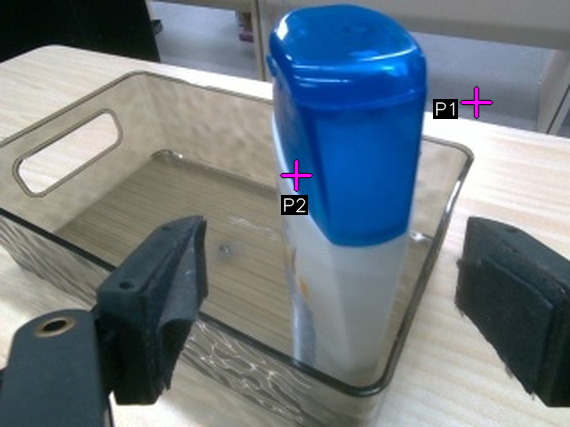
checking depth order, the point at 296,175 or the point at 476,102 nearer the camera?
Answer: The point at 296,175.
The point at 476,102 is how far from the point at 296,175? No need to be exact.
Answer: 183 cm.
